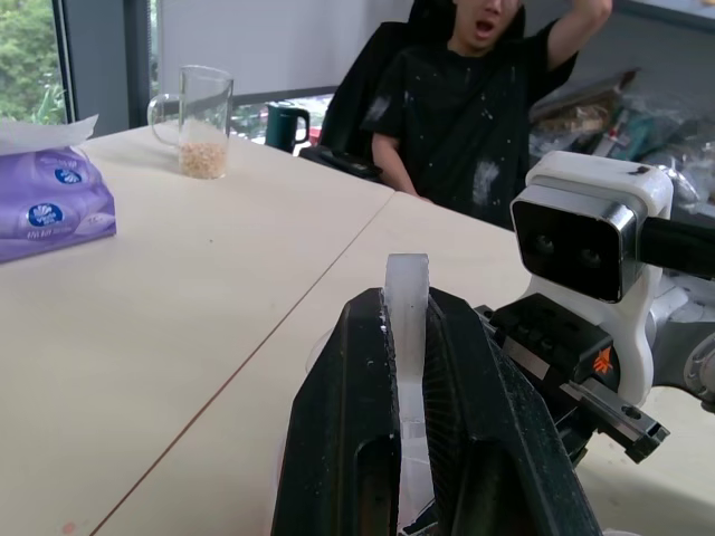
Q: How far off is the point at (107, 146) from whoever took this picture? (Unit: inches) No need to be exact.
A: Maybe 22 inches.
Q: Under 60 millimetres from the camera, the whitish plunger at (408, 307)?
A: no
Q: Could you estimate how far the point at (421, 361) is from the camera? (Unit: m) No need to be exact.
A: The camera is 0.09 metres from the point at (421, 361).
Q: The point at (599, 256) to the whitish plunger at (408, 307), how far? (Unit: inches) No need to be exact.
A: 3 inches or so.
